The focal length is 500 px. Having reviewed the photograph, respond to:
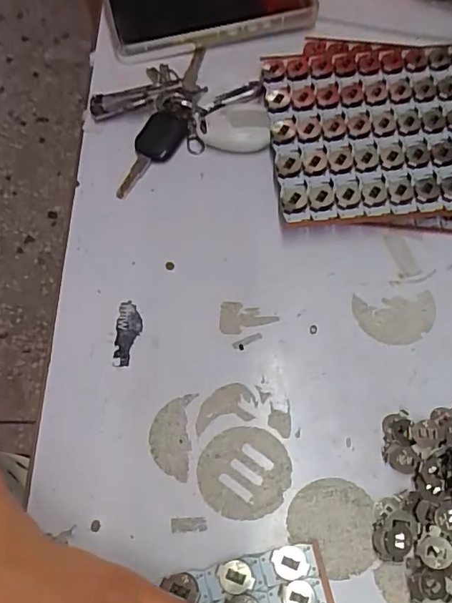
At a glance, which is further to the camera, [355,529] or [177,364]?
[177,364]

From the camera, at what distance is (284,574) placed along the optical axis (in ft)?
0.79

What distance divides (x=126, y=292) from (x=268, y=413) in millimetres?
125

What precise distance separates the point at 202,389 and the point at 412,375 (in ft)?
0.43

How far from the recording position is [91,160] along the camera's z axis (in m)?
0.40

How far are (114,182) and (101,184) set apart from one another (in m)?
0.01

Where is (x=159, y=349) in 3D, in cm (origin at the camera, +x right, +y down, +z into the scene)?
(-4.2, 3.3, 32.0)

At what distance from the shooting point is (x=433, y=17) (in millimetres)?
454

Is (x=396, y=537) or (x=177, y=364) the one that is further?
(x=177, y=364)

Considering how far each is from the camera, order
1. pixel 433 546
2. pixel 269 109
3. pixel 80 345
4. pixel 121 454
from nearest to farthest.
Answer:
1. pixel 433 546
2. pixel 121 454
3. pixel 80 345
4. pixel 269 109

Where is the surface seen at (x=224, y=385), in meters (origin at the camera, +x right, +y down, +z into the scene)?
(-0.001, 0.054, 0.306)

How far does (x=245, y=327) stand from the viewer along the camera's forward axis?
32.4cm

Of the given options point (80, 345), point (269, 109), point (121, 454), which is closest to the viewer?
point (121, 454)

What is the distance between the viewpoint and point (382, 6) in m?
0.48

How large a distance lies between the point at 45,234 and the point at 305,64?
1.05 meters

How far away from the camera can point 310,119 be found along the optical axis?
385mm

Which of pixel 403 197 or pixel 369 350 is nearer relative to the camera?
pixel 369 350

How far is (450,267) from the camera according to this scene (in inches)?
13.44

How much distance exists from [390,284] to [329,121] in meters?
0.13

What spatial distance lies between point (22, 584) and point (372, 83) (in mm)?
391

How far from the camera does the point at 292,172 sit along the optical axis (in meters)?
0.36

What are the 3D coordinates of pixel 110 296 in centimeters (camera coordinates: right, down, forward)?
(-7.6, 0.0, 33.9)

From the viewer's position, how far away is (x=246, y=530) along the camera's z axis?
0.26 metres
